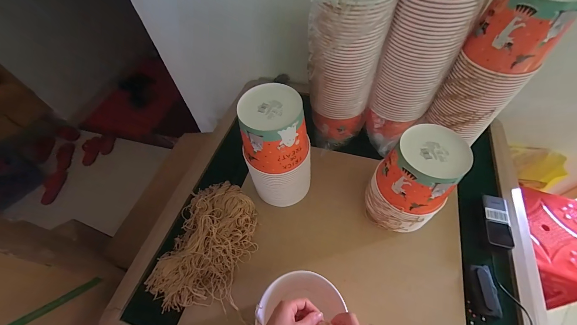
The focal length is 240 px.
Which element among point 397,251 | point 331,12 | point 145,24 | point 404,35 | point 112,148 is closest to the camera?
point 331,12

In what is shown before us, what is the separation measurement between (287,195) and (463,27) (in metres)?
0.512

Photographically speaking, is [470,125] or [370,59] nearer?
[370,59]

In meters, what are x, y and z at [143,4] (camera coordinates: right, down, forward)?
(-0.552, -0.601, 0.931)

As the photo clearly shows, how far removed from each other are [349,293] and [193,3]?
1.217 metres

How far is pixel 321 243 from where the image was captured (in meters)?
0.634

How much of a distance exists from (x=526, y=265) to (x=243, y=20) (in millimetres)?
1318

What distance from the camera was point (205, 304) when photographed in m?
0.565

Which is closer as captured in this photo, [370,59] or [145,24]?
[370,59]

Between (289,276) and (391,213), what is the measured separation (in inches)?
10.76

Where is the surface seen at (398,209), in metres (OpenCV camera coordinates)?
(0.244, 0.103, 0.539)

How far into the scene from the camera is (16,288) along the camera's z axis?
471 millimetres

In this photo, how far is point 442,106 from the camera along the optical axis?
2.115 feet

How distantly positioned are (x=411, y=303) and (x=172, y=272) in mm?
543

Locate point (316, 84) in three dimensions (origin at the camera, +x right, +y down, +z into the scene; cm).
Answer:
(7.2, -20.0, 62.7)

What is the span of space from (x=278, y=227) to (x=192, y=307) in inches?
10.64

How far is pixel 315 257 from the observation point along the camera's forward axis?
615 mm

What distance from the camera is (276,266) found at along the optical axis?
604 millimetres

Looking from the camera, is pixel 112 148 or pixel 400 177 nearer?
pixel 400 177

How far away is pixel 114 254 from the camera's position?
3.067ft

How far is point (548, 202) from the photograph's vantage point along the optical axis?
2.666 ft

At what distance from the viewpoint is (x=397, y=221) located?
57.5cm

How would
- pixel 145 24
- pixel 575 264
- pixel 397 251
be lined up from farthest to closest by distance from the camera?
pixel 145 24 → pixel 575 264 → pixel 397 251
